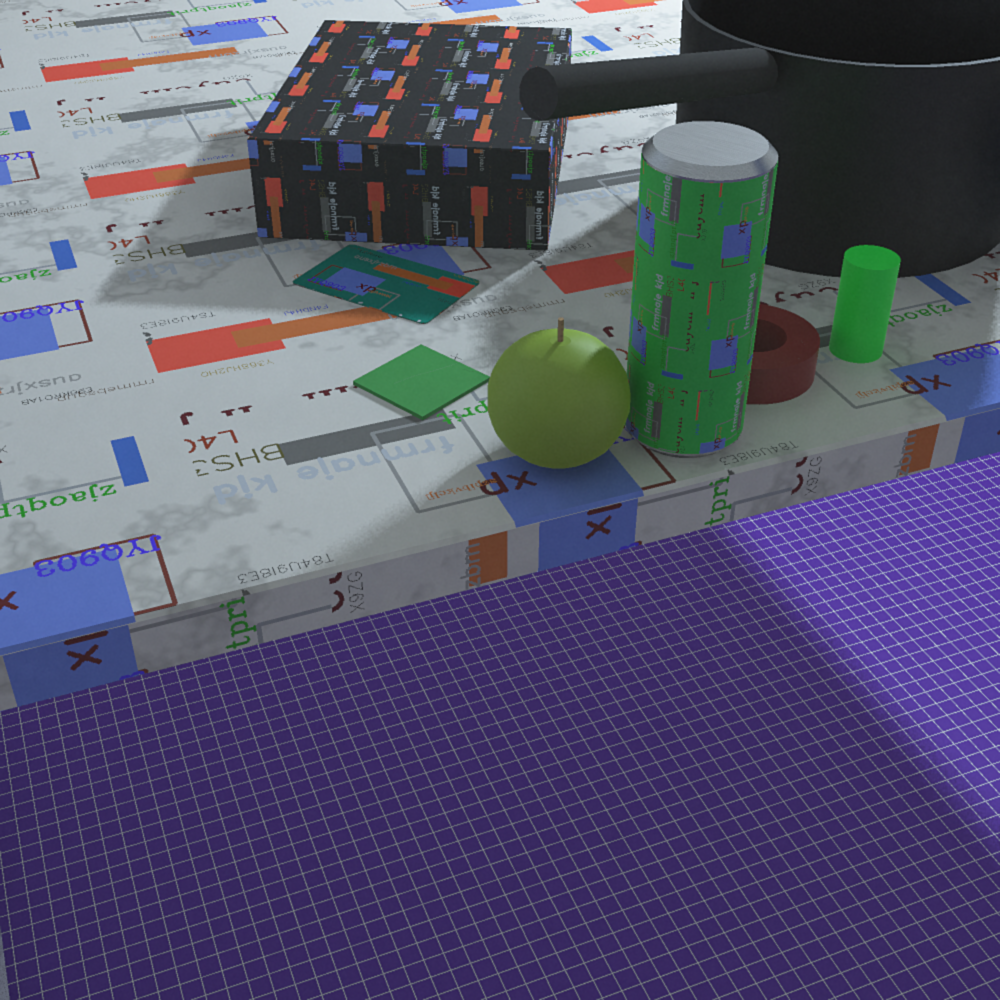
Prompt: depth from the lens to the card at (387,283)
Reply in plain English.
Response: The card at (387,283) is at a depth of 717mm.

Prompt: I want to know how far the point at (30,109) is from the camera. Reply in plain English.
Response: The distance between the lens and the point at (30,109) is 919mm.

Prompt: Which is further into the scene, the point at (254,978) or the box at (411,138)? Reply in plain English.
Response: Of the pair the point at (254,978) and the box at (411,138), the one farther out is the point at (254,978).

